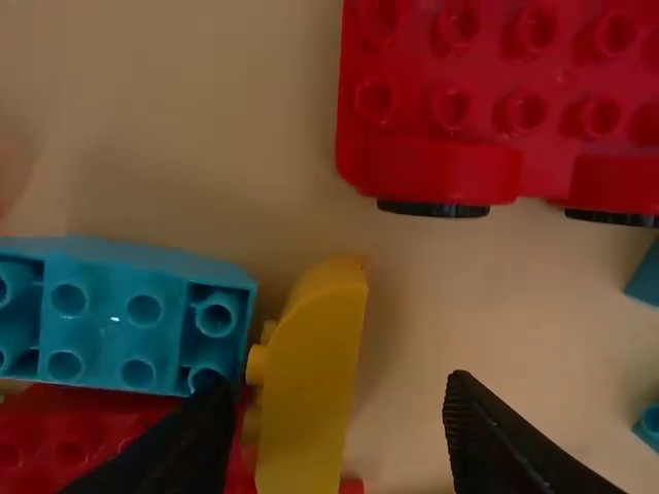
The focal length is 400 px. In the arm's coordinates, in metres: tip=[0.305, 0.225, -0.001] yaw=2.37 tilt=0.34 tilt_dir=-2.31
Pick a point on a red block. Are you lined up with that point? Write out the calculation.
Red block: at (62, 444)
Where the gripper would land: (340, 396)
Offset right in the image: about -0.064 m
Offset up in the image: about -0.010 m
Image right, in the arm's axes = (cos(yaw), sin(yaw)) = (cos(2.37), sin(2.37)) = (-0.717, 0.697)
Image up, in the arm's axes = (-sin(yaw), cos(yaw)) = (-0.697, -0.717)
Move = offset right * image right + offset up * image up = -0.064 * (-0.717, 0.697) + (-0.010) * (-0.697, -0.717) = (0.053, -0.037) m
New position = tip + move = (0.305, 0.225) + (0.053, -0.037) = (0.358, 0.188) m
Length of the move = sqrt(0.053^2 + (-0.037)^2) = 0.065 m
Lined up (within 0.02 m)? 0.065 >= 0.02, so no
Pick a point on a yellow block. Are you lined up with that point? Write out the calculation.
Yellow block: at (310, 395)
Where the gripper would land: (340, 396)
Offset right in the image: about -0.006 m
Offset up in the image: about 0.004 m
Image right, in the arm's axes = (cos(yaw), sin(yaw)) = (cos(2.37), sin(2.37)) = (-0.717, 0.697)
Image up, in the arm's axes = (-sin(yaw), cos(yaw)) = (-0.697, -0.717)
Move = offset right * image right + offset up * image up = -0.006 * (-0.717, 0.697) + 0.004 * (-0.697, -0.717) = (0.002, -0.007) m
New position = tip + move = (0.305, 0.225) + (0.002, -0.007) = (0.307, 0.218) m
Length of the move = sqrt(0.002^2 + (-0.007)^2) = 0.007 m
Lined up (within 0.02 m)? 0.007 < 0.02, so yes
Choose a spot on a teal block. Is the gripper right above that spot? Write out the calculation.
Teal block: at (125, 324)
Where the gripper would land: (340, 396)
Offset right in the image: about -0.048 m
Offset up in the image: about 0.019 m
Image right, in the arm's axes = (cos(yaw), sin(yaw)) = (cos(2.37), sin(2.37)) = (-0.717, 0.697)
Image up, in the arm's axes = (-sin(yaw), cos(yaw)) = (-0.697, -0.717)
Move = offset right * image right + offset up * image up = -0.048 * (-0.717, 0.697) + 0.019 * (-0.697, -0.717) = (0.021, -0.047) m
New position = tip + move = (0.305, 0.225) + (0.021, -0.047) = (0.326, 0.178) m
Length of the move = sqrt(0.021^2 + (-0.047)^2) = 0.051 m
Lined up (within 0.02 m)? 0.051 >= 0.02, so no
